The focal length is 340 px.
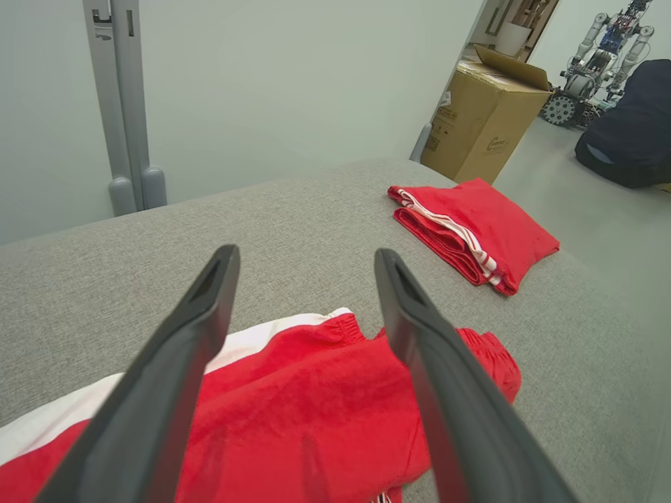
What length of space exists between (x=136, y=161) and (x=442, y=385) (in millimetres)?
562

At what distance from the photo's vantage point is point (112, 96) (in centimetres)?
41.7

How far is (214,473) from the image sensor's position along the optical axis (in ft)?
0.480

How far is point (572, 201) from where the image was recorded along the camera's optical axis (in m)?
1.438

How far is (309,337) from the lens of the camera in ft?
0.716

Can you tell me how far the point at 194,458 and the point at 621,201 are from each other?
200.8 centimetres

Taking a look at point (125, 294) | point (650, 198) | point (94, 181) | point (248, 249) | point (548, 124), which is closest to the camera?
point (125, 294)

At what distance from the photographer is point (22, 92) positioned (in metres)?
0.344

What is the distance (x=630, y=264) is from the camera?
1.208 metres

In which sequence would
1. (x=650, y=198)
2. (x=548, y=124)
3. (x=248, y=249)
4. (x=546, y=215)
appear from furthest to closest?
(x=548, y=124), (x=650, y=198), (x=546, y=215), (x=248, y=249)

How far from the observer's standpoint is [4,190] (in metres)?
0.387

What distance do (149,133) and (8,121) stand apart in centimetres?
17.5

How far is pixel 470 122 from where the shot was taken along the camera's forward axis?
0.989 meters

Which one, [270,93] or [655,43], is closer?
[270,93]

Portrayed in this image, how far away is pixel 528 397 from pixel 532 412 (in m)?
0.011

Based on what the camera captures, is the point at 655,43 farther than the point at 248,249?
Yes

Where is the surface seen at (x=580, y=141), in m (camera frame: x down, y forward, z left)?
(-0.540, 1.742, -1.195)

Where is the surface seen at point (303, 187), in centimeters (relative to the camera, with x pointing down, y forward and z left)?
(-7.7, 40.3, 3.8)

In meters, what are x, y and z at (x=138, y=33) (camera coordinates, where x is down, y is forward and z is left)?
(-0.278, 0.389, 0.247)

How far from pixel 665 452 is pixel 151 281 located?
42.2cm

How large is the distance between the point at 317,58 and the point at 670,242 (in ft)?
5.391

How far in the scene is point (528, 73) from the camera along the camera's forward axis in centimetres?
102.6

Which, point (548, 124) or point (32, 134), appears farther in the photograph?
point (548, 124)
